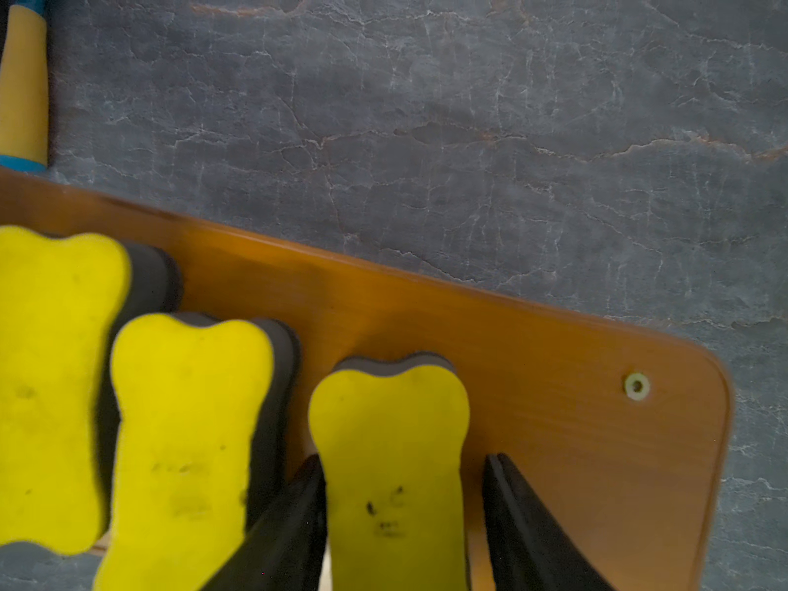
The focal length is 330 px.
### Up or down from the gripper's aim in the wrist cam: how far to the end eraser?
2.0 cm up

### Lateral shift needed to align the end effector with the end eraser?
0.3 cm left

